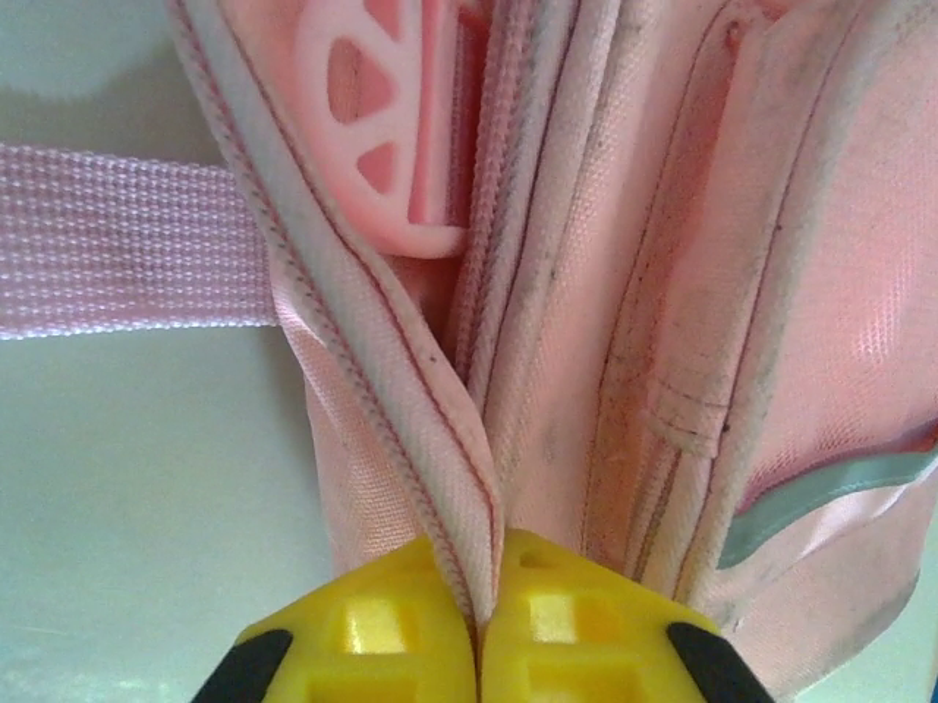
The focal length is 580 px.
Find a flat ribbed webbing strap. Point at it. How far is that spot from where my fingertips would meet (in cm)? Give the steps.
Where the fingertips would meet: pixel (479, 565), depth ≈ 9.4 cm
Flat ribbed webbing strap: pixel (132, 243), depth ≈ 8.2 cm
Ahead = object depth - fingertip depth = 8.2 - 9.4 = -1.2 cm
Right of the fingertips ≈ -5.0 cm
Down from the fingertips ≈ -5.0 cm
Straight-line distance = √(ahead² + right² + down²) = √((-1.2)² + (-5.0)² + (-5.0)²) = 7.2 cm
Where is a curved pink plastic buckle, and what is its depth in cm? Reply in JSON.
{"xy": [386, 123], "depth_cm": 8.2}
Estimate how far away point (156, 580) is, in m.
0.098
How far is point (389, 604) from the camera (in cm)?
7.1
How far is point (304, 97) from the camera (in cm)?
7.5
